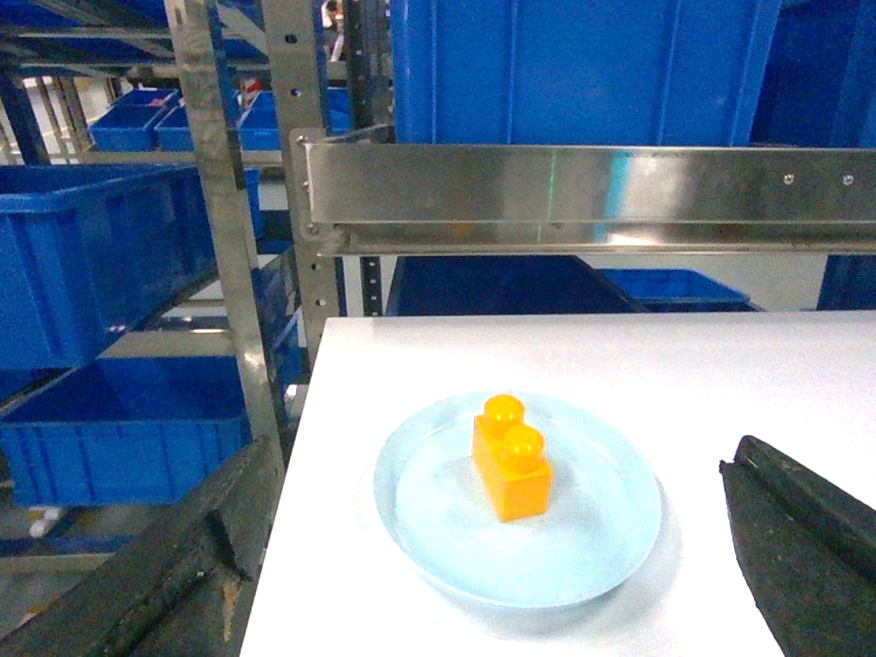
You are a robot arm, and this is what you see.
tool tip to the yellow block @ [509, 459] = 23.4 cm.
